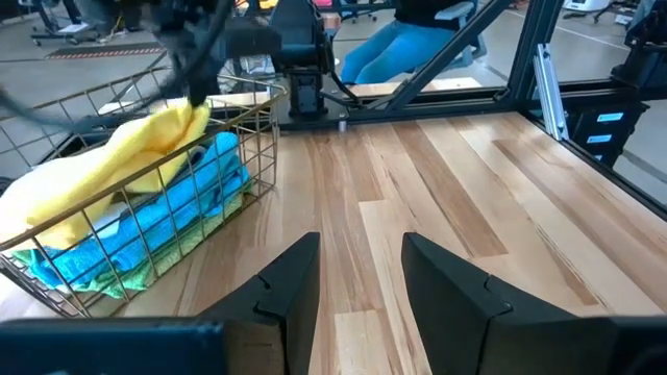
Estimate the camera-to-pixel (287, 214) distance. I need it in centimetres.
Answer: Estimated at 38.6 cm.
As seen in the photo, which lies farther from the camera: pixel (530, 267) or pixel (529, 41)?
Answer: Pixel (529, 41), it's more distant.
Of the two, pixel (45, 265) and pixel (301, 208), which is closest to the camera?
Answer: It looks like pixel (45, 265) is nearer.
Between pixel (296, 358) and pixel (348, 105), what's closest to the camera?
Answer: Pixel (296, 358), it seems.
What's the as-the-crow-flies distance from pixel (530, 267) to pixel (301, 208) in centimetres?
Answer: Looks like 24.1 cm.
